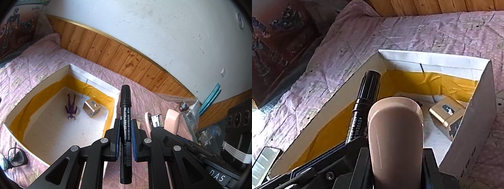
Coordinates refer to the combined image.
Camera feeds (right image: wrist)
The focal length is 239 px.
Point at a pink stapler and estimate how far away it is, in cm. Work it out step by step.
Position in the image: (396, 140)
Opposite edges: (370, 160), (422, 158)
Span in the image = √((422 - 370)² + (160 - 158)²) = 52 px
Actual span ≈ 2.2 cm
Depth = focal length · actual span / span in the image = 239 · 2.2 / 52 = 10.1 cm
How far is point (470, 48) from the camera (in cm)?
55.4
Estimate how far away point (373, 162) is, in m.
0.10
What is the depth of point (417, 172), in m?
0.10
